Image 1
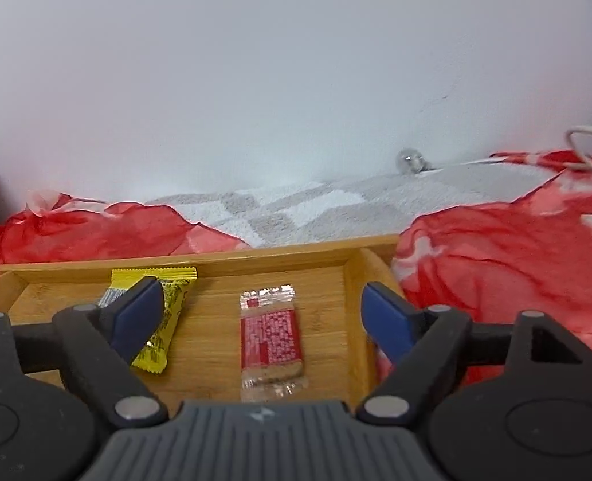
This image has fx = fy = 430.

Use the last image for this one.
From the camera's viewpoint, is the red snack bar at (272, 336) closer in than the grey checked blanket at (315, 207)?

yes

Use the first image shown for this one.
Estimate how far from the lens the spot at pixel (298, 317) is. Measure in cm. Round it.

28 cm

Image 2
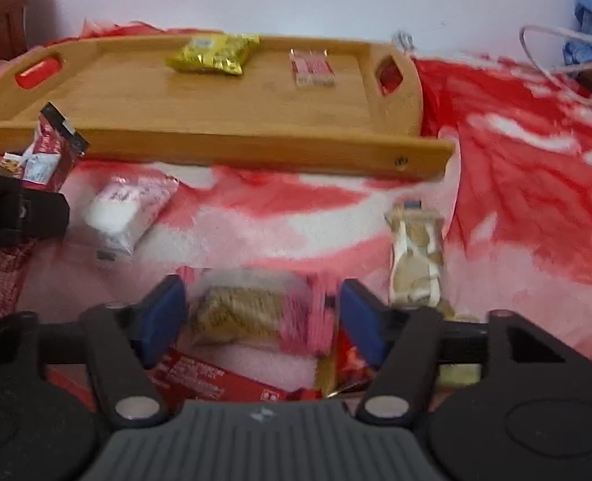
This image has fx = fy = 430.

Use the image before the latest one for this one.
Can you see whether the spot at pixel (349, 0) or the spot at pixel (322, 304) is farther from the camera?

the spot at pixel (349, 0)

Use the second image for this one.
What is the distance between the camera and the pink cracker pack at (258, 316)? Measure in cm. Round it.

14 cm

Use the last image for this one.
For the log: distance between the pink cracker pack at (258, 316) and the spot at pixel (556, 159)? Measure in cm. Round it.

28 cm

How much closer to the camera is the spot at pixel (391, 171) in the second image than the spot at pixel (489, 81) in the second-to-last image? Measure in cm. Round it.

20 cm

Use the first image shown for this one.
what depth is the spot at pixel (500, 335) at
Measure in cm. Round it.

9 cm

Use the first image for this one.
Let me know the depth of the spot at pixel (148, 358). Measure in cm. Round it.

25 cm

